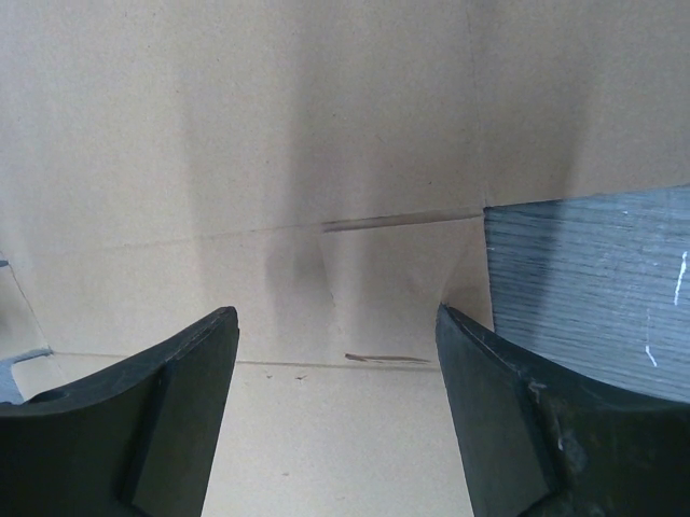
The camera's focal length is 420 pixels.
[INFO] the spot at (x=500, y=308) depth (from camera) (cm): 14.3
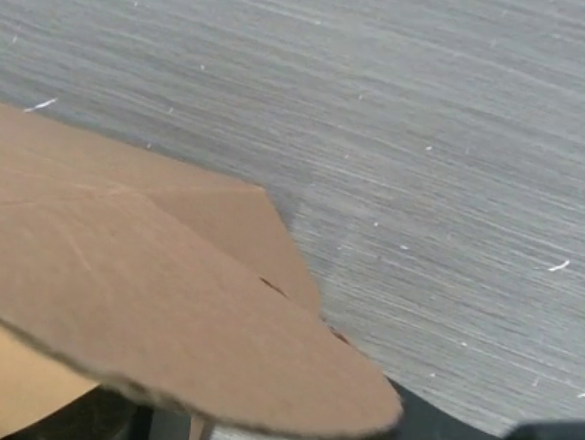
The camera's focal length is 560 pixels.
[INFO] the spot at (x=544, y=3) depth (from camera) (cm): 37.3
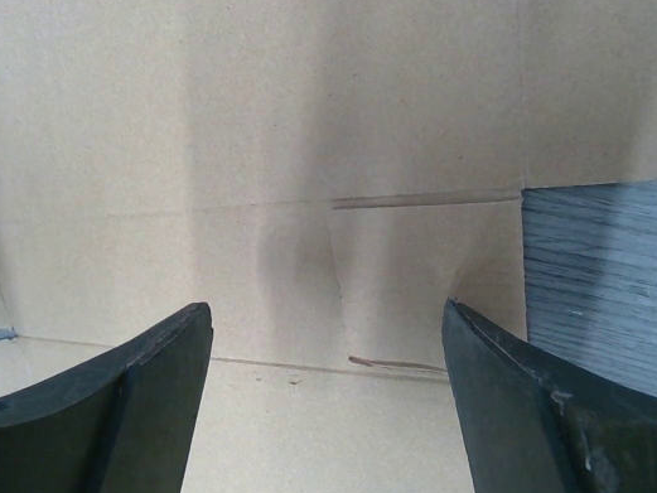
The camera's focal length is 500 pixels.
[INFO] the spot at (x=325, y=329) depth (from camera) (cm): 17.2
